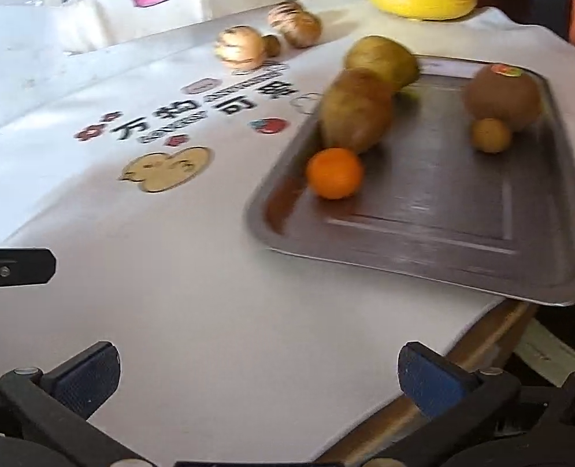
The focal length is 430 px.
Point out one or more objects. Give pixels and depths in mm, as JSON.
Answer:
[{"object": "small round tan fruit", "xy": [491, 134], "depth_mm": 279}, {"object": "sticker", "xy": [506, 71], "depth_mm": 282}, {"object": "metal tray", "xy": [427, 243], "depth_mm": 233}, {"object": "long brownish-yellow fruit", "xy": [356, 110], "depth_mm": 279}, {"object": "rounder yellow-green fruit", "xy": [381, 60], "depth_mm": 337}, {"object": "orange", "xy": [335, 173], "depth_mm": 257}]

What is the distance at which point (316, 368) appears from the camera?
0.188 metres

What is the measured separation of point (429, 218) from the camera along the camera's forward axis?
9.79 inches

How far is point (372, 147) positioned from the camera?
310mm

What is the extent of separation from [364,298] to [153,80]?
0.374m

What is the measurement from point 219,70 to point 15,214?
0.269m

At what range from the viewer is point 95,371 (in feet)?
0.319

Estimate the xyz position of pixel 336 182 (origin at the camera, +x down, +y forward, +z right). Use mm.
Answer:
(-31, 257, 29)

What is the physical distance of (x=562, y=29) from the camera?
657 millimetres

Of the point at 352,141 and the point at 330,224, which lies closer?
the point at 330,224

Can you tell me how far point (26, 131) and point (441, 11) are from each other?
1.781 ft

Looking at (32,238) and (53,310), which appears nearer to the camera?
(53,310)

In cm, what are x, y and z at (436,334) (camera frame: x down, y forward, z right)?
(4.7, 19.2, 7.0)

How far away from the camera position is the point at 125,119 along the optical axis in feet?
1.279

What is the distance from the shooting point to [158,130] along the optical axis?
0.363 m

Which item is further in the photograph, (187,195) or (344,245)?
(187,195)

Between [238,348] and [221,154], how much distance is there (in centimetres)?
17.2

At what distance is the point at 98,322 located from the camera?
0.216m
